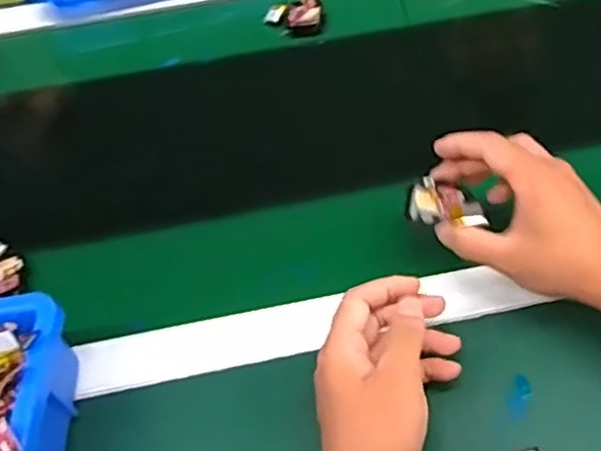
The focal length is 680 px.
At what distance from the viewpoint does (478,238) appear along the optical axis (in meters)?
0.413

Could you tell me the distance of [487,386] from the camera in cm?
42.2

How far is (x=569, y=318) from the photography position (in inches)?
16.78

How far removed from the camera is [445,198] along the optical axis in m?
0.458

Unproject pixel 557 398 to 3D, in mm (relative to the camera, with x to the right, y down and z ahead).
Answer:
(164, 111, 407)

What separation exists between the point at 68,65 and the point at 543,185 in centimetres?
52.2

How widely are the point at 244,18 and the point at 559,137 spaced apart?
46.9 cm

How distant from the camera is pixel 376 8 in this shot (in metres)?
0.692

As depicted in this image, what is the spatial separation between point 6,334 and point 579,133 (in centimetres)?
75.4

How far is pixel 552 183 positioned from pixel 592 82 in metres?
0.583

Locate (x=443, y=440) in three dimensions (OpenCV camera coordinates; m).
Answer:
(0.090, 0.135, 0.410)

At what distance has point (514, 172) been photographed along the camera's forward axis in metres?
0.402

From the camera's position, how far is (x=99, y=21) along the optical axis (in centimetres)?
75.4

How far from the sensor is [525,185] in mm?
394

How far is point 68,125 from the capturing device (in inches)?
49.76

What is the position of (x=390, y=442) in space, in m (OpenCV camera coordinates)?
(0.048, 0.115, 0.353)
